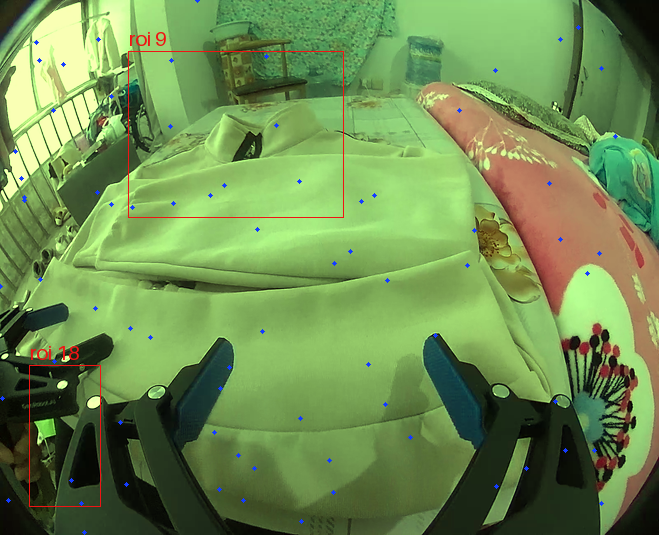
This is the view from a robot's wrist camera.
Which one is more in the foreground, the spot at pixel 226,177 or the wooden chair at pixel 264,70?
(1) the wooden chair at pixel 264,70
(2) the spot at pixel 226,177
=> (2)
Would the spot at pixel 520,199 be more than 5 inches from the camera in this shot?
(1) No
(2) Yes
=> (2)
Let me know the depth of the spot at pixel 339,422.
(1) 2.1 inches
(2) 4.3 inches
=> (2)
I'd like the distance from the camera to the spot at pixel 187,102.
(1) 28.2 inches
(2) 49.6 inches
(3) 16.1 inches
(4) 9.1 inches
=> (2)
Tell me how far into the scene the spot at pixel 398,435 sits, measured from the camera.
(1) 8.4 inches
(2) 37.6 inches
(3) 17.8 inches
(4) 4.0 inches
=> (4)
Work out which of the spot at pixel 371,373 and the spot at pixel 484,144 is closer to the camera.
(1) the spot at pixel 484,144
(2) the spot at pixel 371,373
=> (2)
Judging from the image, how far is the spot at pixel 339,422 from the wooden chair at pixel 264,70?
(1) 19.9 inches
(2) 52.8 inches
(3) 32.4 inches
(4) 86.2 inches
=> (4)
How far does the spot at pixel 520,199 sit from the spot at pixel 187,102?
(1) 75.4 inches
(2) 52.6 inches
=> (1)
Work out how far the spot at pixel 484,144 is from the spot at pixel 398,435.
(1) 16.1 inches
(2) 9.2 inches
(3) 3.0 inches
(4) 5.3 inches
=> (1)
